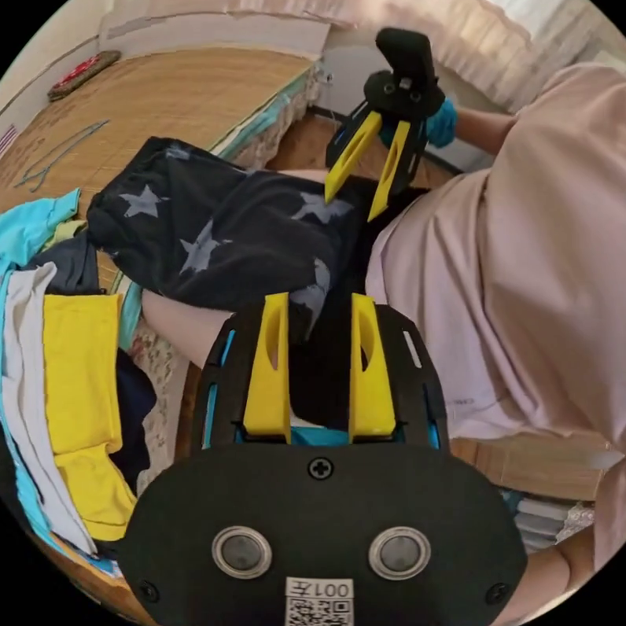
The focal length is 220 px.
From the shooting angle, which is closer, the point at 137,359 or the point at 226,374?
the point at 226,374

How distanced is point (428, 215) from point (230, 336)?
23.6 centimetres

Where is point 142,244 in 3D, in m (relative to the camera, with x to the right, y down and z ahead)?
(-0.230, -0.087, 0.239)

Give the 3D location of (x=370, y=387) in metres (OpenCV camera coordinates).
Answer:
(0.020, 0.026, 0.073)

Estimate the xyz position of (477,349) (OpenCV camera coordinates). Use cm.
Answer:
(15.0, 3.6, 16.7)

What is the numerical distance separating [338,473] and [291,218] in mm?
258

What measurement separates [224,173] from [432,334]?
36.7 cm

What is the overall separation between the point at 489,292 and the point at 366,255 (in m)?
0.162

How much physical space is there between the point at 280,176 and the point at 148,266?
0.739 feet

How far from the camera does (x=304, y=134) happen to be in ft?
3.830

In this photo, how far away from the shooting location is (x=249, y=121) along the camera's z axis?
0.427 metres

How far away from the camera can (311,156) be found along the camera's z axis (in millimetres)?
1112

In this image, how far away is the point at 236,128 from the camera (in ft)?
1.321

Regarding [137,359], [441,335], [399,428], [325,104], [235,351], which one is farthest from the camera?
[325,104]

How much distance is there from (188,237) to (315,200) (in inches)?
6.96

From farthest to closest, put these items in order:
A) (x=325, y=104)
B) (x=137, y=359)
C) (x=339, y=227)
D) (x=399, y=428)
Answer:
1. (x=325, y=104)
2. (x=137, y=359)
3. (x=339, y=227)
4. (x=399, y=428)

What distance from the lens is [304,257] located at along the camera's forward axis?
0.702 feet

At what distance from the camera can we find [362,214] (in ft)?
0.882

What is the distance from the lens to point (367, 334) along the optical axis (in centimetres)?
9.5

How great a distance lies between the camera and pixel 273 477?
0.047 meters

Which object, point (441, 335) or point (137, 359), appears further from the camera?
point (137, 359)

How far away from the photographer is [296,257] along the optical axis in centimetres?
21.3

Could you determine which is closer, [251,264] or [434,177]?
[251,264]
